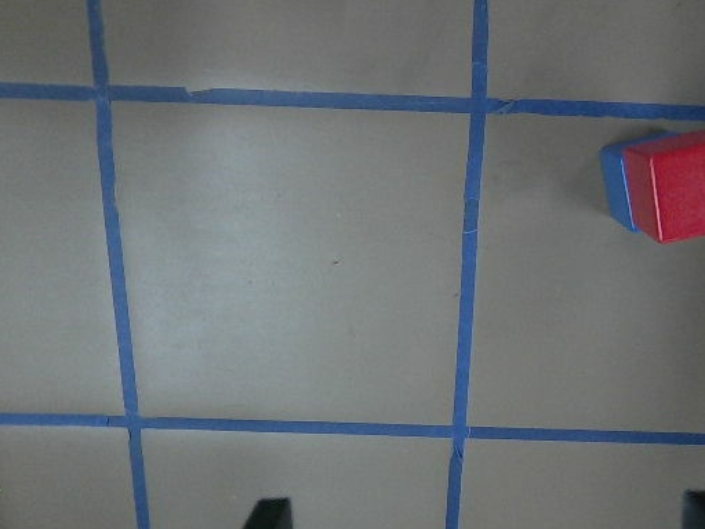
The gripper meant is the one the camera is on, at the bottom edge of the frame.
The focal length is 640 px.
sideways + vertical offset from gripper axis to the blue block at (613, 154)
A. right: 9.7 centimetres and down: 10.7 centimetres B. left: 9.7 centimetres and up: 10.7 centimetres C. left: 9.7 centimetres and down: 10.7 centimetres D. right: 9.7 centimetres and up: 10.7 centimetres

D

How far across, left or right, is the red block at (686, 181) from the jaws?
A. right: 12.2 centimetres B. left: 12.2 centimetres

A

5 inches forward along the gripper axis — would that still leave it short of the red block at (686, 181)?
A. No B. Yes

B

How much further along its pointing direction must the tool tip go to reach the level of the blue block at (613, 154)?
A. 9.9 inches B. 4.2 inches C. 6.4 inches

A

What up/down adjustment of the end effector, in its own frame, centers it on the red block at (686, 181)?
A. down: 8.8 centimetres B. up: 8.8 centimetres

B

